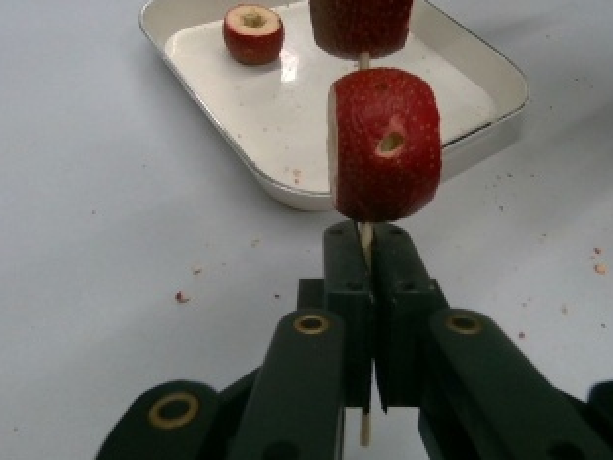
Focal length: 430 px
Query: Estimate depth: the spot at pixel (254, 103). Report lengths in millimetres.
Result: 196
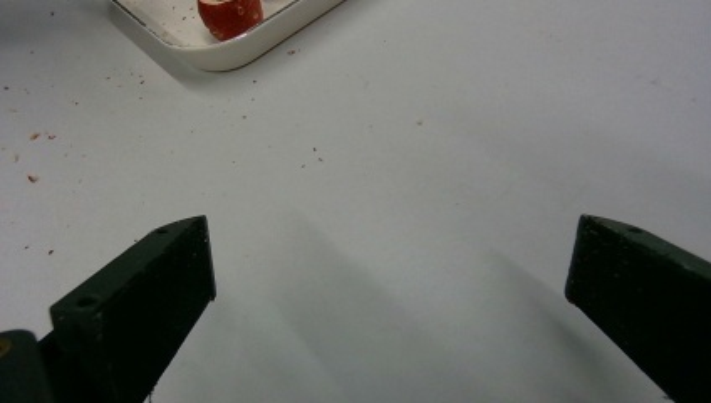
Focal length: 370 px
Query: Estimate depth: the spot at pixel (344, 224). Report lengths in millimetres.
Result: 130
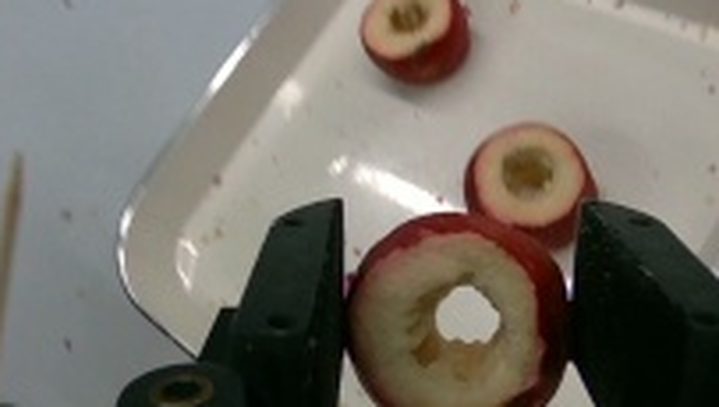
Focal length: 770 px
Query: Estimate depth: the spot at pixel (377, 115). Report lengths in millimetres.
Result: 224
